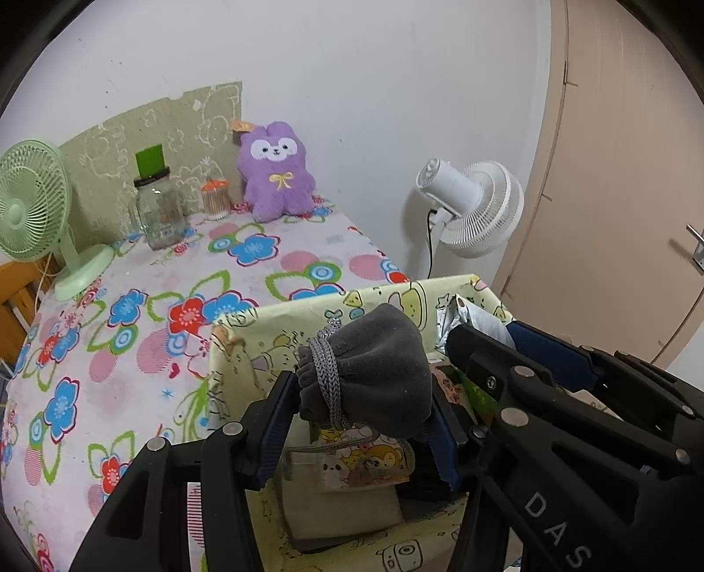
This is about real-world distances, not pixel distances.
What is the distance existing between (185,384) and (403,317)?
0.745 ft

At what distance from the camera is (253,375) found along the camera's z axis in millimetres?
181

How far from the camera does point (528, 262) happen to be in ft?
3.312

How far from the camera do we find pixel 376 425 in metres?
0.096

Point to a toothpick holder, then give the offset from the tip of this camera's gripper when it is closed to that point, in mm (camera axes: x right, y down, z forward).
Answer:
[216, 198], offset (-272, -249, 321)

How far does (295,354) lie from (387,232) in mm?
702

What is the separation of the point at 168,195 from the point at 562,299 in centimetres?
129.2

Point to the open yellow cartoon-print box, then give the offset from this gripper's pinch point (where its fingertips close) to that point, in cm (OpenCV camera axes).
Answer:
(273, 326), offset (-5.1, -2.3, 3.5)

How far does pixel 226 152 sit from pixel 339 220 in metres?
0.304

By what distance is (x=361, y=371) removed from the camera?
98 millimetres

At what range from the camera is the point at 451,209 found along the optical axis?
2.084 ft

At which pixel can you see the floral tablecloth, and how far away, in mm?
[132,343], 247 mm

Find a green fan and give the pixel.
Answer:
(31, 203)

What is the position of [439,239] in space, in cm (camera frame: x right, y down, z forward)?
(23.3, -18.9, 70.4)

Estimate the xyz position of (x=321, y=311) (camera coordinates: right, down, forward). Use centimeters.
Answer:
(-2.1, 0.2, 17.1)

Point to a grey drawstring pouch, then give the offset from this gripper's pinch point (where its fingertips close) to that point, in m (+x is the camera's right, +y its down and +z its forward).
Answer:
(379,370), offset (0.009, -0.012, -0.033)

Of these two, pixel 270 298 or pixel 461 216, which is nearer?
pixel 270 298

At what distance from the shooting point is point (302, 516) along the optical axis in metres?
0.126

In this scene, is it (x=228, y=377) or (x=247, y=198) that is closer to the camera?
(x=228, y=377)

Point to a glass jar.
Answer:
(159, 211)

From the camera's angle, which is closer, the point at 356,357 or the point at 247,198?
the point at 356,357

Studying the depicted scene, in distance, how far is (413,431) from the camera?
3.68 inches

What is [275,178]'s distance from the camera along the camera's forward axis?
0.438 meters
